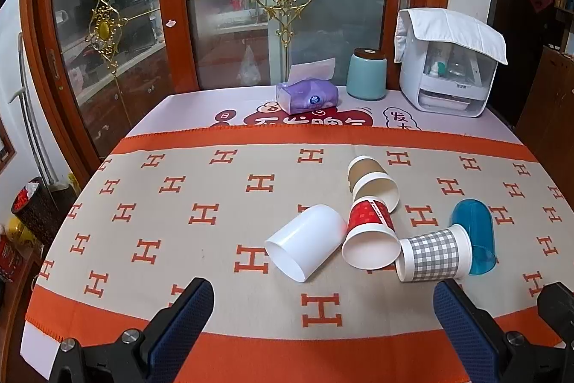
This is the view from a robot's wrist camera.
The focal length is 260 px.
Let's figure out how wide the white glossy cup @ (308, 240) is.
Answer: 6 cm.
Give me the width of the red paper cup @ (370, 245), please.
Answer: 6 cm.
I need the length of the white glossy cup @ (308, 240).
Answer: 10 cm.
